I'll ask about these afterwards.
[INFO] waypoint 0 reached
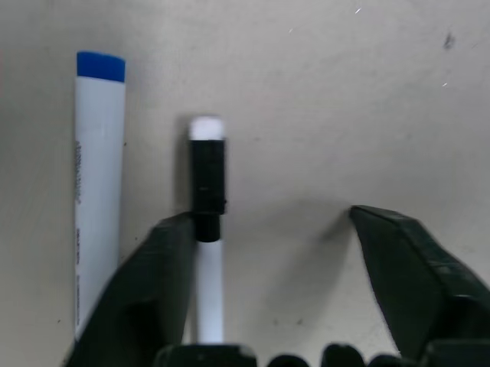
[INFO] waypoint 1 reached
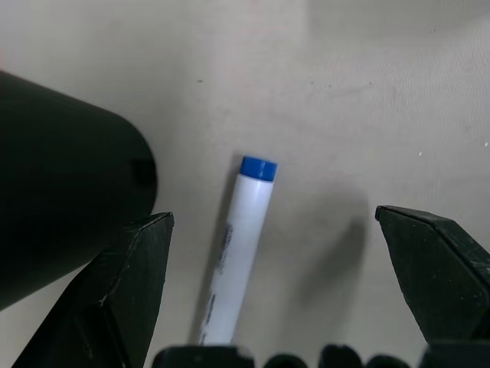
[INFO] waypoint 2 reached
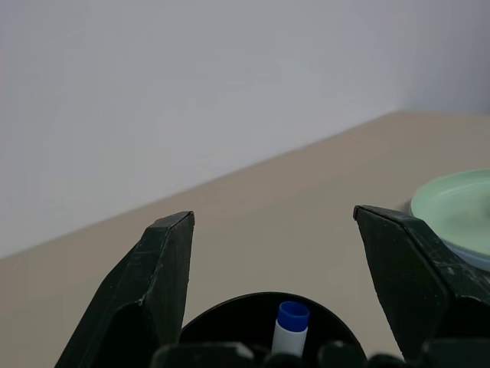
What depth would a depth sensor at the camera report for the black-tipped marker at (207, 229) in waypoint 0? About 9.8 cm
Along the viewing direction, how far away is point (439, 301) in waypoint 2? About 6.1 cm
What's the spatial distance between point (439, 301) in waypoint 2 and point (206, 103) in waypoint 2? About 53.9 cm
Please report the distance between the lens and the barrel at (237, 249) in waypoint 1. About 10.9 cm
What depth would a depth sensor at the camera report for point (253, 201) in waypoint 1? About 10.6 cm
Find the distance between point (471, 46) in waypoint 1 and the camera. About 9.8 cm
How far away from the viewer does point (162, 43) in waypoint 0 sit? About 8.8 cm
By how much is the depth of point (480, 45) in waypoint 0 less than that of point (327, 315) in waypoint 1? 2.4 cm
